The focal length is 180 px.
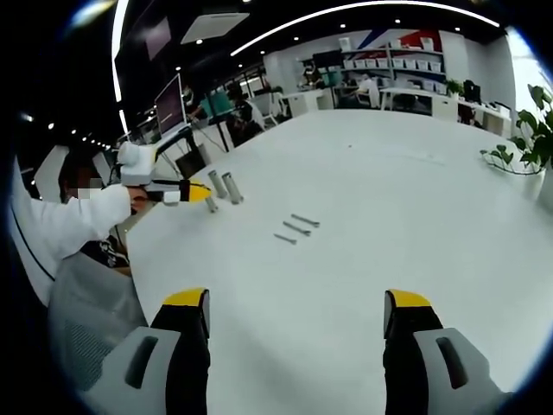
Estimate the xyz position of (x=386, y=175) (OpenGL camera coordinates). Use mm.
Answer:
(191, 69, -316)

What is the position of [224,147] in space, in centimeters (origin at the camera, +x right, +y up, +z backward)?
(-76.8, 77.3, -201.9)

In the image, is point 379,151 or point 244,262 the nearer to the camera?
point 244,262

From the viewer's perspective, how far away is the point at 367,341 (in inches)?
4.96

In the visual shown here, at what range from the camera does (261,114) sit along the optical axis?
2265mm

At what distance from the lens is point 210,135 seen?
189.7 centimetres

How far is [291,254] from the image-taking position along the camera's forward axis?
234 mm

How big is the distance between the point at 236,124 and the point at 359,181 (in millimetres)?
2263

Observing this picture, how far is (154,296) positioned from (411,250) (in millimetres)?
384

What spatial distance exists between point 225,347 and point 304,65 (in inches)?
237.93

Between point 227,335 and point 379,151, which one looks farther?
point 379,151

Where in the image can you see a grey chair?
(95, 329)

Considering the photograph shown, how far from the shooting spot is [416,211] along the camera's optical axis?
229mm

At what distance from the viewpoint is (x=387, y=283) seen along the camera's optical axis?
0.546 feet

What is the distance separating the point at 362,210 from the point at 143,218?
0.62m

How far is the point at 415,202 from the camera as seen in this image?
0.794 feet

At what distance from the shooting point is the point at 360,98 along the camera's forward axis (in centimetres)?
326.8

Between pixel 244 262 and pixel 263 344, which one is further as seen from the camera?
pixel 244 262
